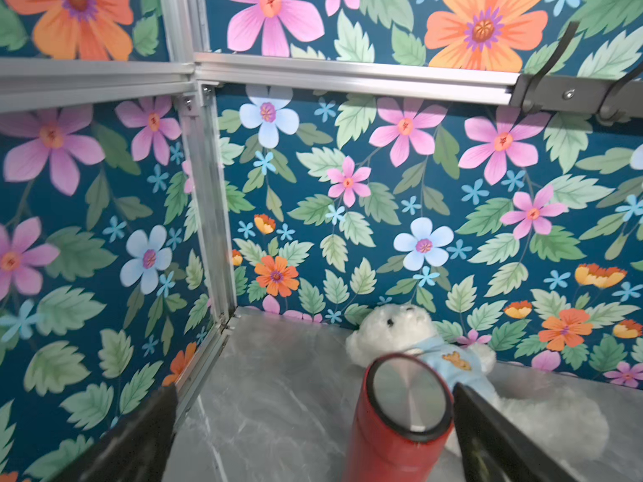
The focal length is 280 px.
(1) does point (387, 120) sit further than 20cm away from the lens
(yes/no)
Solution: Yes
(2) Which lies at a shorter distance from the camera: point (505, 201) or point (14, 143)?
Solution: Point (14, 143)
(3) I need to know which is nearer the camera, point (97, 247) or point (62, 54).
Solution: Point (62, 54)
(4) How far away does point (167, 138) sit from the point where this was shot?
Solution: 38.1cm
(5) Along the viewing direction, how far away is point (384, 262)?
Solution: 47.8cm
